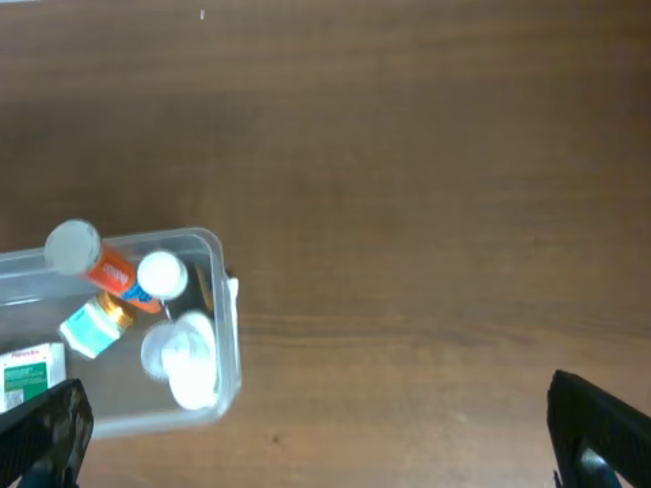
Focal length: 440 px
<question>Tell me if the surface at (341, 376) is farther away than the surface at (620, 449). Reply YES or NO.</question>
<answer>YES</answer>
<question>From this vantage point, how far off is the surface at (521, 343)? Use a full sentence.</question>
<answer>The camera is separated from the surface at (521, 343) by 38.3 cm.</answer>
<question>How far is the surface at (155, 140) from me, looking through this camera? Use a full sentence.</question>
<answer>Relative to the camera, the surface at (155, 140) sits at a depth of 44.7 cm.</answer>
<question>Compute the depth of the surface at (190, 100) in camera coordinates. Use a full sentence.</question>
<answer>In this image, the depth of the surface at (190, 100) is roughly 46.0 cm.</answer>
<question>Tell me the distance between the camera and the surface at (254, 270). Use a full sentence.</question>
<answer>Along the camera's viewing axis, the surface at (254, 270) is 40.4 cm out.</answer>
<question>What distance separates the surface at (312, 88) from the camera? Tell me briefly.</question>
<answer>The surface at (312, 88) is at a depth of 46.3 cm.</answer>
